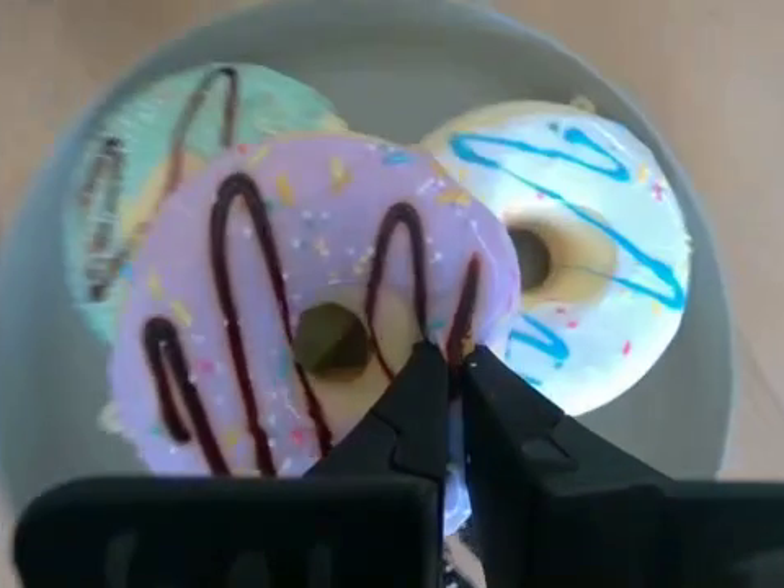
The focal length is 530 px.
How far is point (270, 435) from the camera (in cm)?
10.7
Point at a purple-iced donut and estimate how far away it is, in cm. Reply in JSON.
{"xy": [312, 311], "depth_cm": 11.1}
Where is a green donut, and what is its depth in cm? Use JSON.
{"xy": [139, 155], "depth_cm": 12.6}
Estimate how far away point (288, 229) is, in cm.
11.0
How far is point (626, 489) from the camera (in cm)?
4.1
